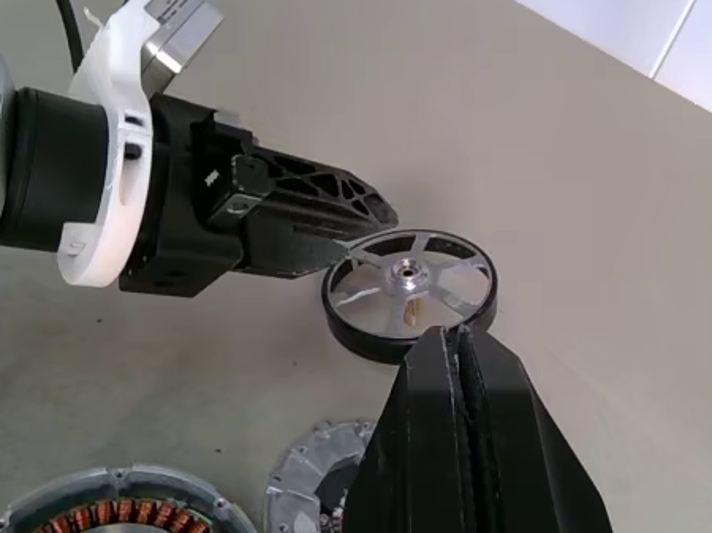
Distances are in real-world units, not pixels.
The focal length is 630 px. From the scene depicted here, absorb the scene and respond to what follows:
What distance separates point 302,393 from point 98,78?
0.474 feet

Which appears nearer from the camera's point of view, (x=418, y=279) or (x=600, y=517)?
(x=600, y=517)

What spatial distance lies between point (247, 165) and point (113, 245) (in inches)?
1.76

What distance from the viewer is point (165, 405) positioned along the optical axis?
251mm

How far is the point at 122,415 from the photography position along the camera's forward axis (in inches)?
9.65

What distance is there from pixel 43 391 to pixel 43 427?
1.6 centimetres

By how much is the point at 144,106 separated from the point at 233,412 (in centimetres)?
12.7

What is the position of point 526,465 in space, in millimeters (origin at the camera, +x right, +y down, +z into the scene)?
(19, 22, 67)

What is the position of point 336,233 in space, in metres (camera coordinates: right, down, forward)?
(-0.007, -0.013, 0.234)

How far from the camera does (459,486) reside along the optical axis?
0.213ft

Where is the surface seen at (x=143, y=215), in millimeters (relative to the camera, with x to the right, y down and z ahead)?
(-61, -15, 182)

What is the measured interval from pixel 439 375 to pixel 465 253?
0.240m

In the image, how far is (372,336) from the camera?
272mm

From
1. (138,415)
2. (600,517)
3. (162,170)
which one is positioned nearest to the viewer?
(600,517)

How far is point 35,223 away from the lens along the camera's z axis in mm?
176

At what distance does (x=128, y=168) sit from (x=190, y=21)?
0.212 ft

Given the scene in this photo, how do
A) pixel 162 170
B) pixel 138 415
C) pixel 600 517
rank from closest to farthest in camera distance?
pixel 600 517 → pixel 162 170 → pixel 138 415

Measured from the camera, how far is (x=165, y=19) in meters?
0.203

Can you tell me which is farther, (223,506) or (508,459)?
(223,506)

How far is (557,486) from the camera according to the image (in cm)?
6.6

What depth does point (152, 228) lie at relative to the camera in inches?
7.30

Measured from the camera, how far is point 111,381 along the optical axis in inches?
10.01

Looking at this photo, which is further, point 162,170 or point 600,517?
point 162,170
